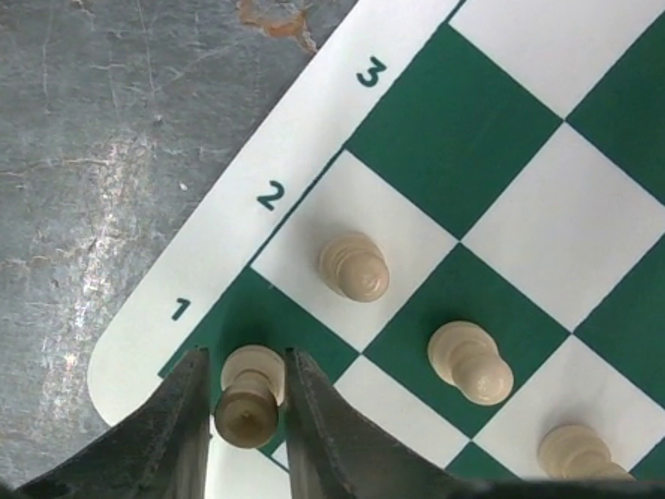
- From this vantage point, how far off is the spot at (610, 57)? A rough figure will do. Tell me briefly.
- Somewhere near 16 centimetres.
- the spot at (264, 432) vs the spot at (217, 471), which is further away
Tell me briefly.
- The spot at (217, 471), by depth.
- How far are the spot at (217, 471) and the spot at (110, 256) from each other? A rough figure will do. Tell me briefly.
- They're about 6 centimetres apart.
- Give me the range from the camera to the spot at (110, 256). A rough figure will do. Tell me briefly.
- About 16 centimetres.
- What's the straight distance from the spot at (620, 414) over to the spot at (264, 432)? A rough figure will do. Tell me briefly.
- They're about 10 centimetres apart.
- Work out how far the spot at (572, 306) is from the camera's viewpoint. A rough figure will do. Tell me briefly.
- Roughly 17 centimetres.
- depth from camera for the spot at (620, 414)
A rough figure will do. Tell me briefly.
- Looks like 17 centimetres.
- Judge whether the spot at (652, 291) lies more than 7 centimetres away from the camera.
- yes
